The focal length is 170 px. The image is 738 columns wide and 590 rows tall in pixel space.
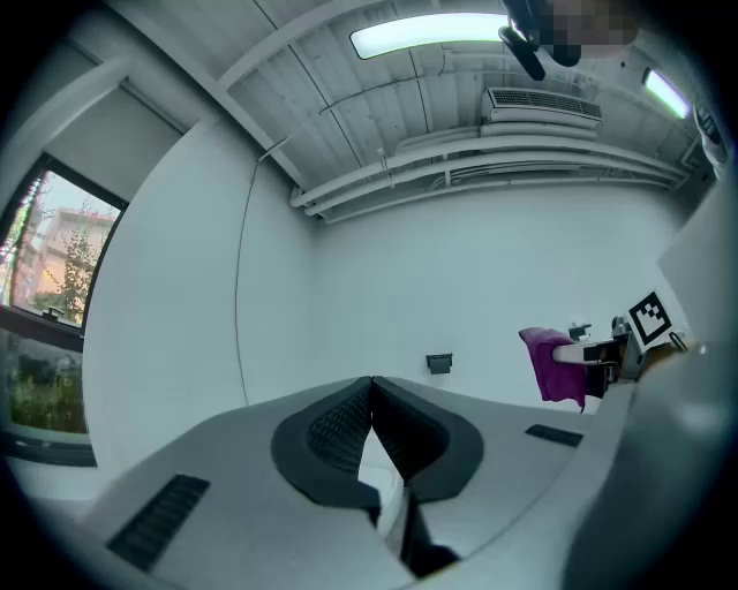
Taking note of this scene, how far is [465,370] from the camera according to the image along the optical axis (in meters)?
1.129

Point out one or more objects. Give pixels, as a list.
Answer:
- purple cloth (554, 365)

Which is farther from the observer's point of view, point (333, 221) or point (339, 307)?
point (333, 221)

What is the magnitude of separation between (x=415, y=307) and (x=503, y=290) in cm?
71.8

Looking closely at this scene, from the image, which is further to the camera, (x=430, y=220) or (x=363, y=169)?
(x=430, y=220)

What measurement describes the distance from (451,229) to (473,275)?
1.557 feet

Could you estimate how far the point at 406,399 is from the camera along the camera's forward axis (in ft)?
0.260

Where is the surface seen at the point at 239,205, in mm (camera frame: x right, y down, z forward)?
(-962, -651, 1033)

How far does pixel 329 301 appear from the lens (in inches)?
65.92

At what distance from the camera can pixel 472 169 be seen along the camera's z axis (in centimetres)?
134.3

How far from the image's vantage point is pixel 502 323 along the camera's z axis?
1.117 metres

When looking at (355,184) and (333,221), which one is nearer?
(355,184)

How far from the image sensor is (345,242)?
5.893ft

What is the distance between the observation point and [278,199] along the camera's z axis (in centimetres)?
142.2

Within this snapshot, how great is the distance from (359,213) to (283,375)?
5.534 feet

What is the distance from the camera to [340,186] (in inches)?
55.87

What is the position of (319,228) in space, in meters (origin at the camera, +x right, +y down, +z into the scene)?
(-0.594, -0.781, 1.984)

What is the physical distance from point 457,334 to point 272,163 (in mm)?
2282
